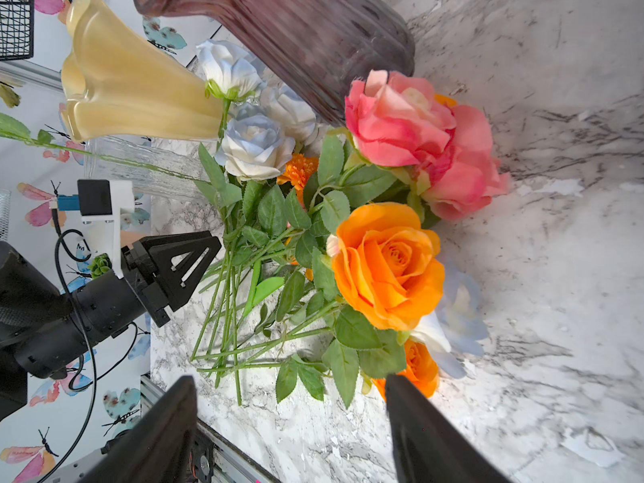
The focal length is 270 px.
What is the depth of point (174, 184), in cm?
45.9
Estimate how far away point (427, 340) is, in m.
0.180
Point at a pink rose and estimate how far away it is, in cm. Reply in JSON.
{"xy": [399, 123], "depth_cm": 17.0}
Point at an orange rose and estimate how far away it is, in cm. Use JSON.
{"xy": [388, 270], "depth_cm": 16.5}
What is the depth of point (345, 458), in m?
0.294
